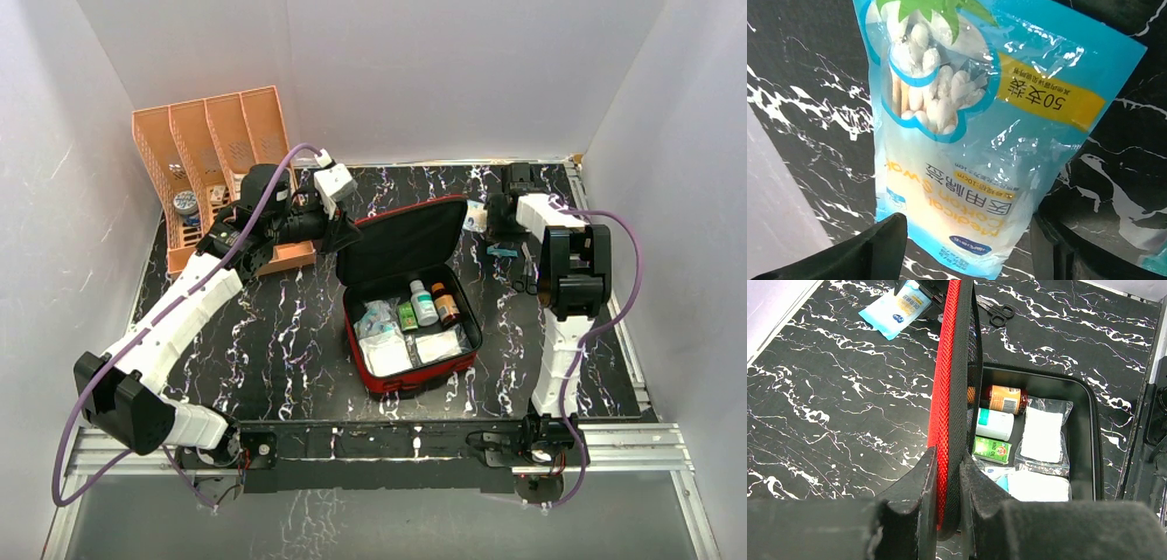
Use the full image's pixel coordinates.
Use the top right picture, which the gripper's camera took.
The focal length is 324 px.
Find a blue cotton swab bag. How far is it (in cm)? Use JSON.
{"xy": [977, 122], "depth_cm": 10.7}
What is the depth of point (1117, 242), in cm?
13.6
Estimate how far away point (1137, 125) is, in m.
0.10
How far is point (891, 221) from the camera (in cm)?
12.7
